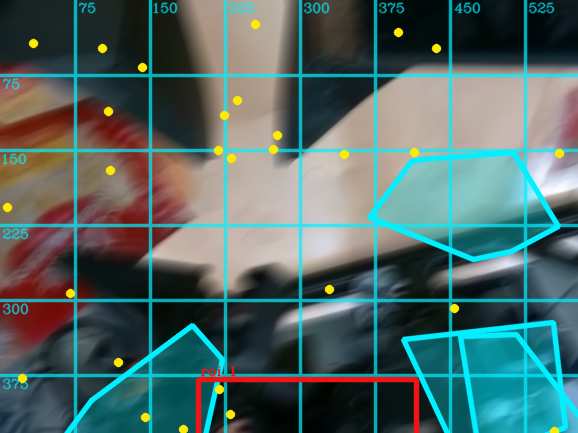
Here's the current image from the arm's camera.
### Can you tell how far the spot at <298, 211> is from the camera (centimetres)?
43.4 cm

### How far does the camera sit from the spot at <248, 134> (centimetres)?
33.0 cm

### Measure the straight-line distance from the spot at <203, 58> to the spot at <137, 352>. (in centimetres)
19.7 cm

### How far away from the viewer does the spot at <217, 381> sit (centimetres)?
23.9 cm

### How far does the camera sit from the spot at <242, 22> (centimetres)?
25.2 cm

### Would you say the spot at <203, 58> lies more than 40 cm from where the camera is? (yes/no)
no

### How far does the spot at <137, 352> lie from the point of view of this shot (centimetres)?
22.8 cm

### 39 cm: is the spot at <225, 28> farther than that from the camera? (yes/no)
no

